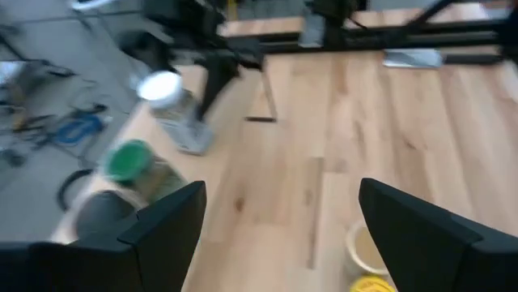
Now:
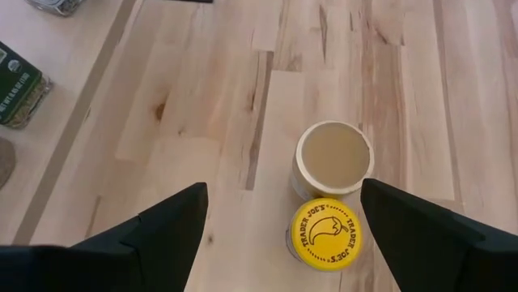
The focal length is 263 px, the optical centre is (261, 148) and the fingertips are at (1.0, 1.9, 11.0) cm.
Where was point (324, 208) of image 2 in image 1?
[372, 284]
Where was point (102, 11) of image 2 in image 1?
[221, 150]
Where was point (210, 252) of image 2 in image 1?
out of view
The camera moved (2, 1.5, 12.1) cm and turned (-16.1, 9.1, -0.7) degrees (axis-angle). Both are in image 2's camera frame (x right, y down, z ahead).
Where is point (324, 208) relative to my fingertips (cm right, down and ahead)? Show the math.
Match in image 1: (372, 284)
Lens distortion: small
Without the rotation = (372, 284) rotated by (16.1, -9.1, 0.7) degrees = (317, 197)
Disparity in y = 197 - 208 = -11 px
Pixels from centre = 197 - 148 = 49 px
Depth = (focal length * move down - pixels from centre * move ahead) / disparity = (263 * 1.5 - 49 * 12.1) / (-11) = (394.5 - 592.9) / (-11) = -198.4 / (-11) = 18.0 cm
Right of the camera = (x - centre x) * depth / focal length = (324 - 261) * 18.0 / 263 = 4.3 cm
Down from the camera = (y - centre y) * depth / focal length = (208 - 148) * 18.0 / 263 = 4.1 cm
From the fingertips = (right, down, depth) - fingertips = (4.3, 4.1, 18.0) - (1.0, 1.9, 11.0) = (3.3, 2.2, 7.0) cm
Between the fingers? no
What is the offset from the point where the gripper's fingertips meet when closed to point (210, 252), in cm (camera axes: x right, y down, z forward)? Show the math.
Match in image 1: out of view, so can't triangulate
Estimated depth: about 28.0 cm
Right of the camera = (x - centre x) * depth / focal length = (210 - 261) * 28.0 / 263 = -5.4 cm
Down from the camera = (y - centre y) * depth / focal length = (252 - 148) * 28.0 / 263 = 11.1 cm
From the fingertips = (right, down, depth) - fingertips = (-5.4, 11.1, 28.0) - (1.0, 1.9, 11.0) = (-6.4, 9.2, 17.0) cm
Between the fingers? no
